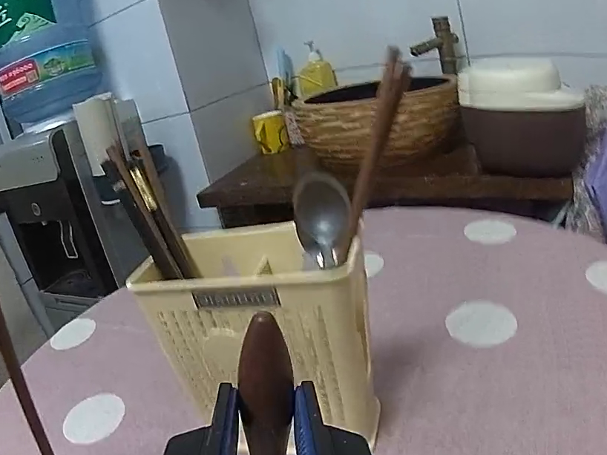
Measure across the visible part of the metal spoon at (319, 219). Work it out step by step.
Physical size ≈ 3.4 cm
Edges: (294, 219), (350, 219)
Apparent size = 350 − 294 = 56 px
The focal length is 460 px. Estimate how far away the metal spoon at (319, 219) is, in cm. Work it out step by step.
Depth = focal length × physical size / apparent size = 460 × 3.4 / 56 = 27.9 cm
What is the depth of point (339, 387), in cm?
27.3
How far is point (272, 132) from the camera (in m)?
1.175
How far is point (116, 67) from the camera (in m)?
1.013
